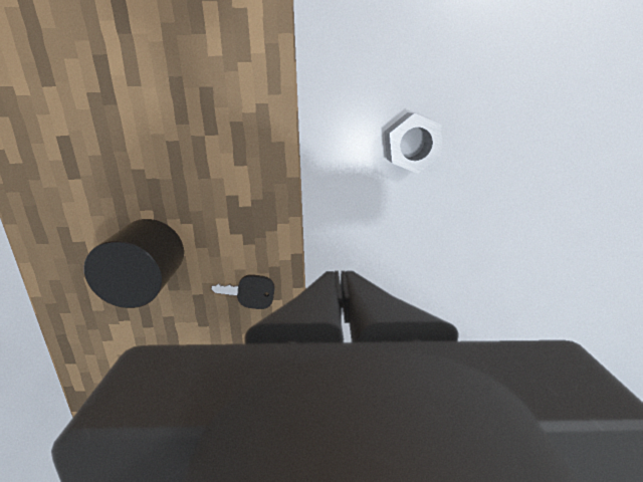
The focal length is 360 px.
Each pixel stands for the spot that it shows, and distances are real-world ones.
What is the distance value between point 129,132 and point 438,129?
196 mm

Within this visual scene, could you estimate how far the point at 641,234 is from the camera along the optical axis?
0.886ft

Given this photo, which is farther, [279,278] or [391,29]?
[279,278]

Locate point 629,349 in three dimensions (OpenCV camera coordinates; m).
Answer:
(0.267, 0.095, 0.310)

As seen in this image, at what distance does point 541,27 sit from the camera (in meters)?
0.217

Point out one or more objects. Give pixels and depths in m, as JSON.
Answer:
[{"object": "key", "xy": [250, 291], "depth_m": 0.270}, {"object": "nut", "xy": [428, 147], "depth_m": 0.230}, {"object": "cylinder", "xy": [134, 263], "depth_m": 0.214}]

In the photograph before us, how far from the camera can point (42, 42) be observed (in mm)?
210

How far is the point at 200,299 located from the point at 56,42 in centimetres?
18.5

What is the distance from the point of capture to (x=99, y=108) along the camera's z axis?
0.224 m

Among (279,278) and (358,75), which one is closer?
(358,75)

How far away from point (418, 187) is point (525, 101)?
8.6cm

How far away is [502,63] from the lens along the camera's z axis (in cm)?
22.4

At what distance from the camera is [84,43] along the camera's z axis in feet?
0.691

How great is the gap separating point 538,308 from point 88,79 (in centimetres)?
36.0

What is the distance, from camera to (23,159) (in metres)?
0.233

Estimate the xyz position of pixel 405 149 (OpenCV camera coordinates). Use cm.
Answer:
(5.6, -6.2, 24.0)

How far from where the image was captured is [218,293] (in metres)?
0.274

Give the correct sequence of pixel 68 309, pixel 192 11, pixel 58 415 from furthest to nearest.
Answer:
pixel 58 415 > pixel 68 309 > pixel 192 11
